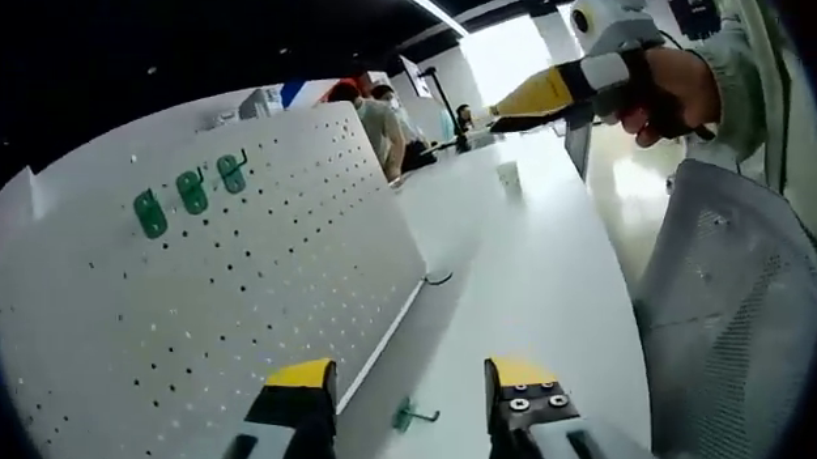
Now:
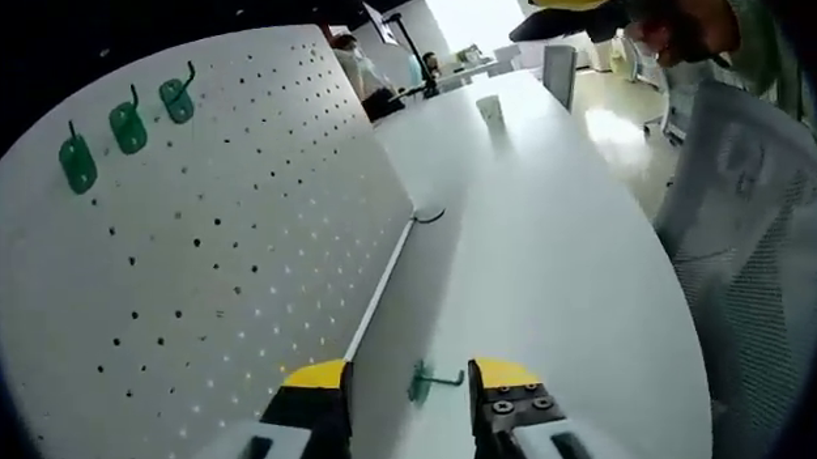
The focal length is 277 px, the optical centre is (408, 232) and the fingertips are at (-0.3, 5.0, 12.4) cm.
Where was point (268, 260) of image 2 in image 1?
[295, 308]
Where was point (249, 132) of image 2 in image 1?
[287, 204]
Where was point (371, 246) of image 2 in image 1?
[383, 301]
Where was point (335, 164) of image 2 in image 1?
[357, 231]
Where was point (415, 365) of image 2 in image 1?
[402, 401]
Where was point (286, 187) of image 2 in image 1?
[315, 250]
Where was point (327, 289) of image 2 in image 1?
[340, 334]
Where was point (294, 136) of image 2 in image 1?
[324, 208]
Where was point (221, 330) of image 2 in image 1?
[240, 367]
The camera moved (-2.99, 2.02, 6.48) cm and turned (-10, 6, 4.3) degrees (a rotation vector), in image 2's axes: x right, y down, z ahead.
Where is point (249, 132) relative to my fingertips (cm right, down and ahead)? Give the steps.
Match in image 1: (287, 204)
Lens distortion: too large to triangulate
Depth ≈ 21.6 cm
Right of the camera ≈ -14.9 cm
Down from the camera ≈ -9.4 cm
From the fingertips = (right, down, depth) - fingertips = (-14.9, -9.4, 21.6) - (-0.3, 5.0, 12.4) = (-14.6, -14.4, 9.2) cm
Between the fingers? no
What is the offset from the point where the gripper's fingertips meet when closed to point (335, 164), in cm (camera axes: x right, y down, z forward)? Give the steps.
Match in image 1: (357, 231)
Lens distortion: too large to triangulate
Depth ≈ 32.6 cm
Right of the camera ≈ -9.0 cm
Down from the camera ≈ -8.5 cm
From the fingertips = (right, down, depth) - fingertips = (-9.0, -8.5, 32.6) - (-0.3, 5.0, 12.4) = (-8.7, -13.5, 20.2) cm
Between the fingers? no
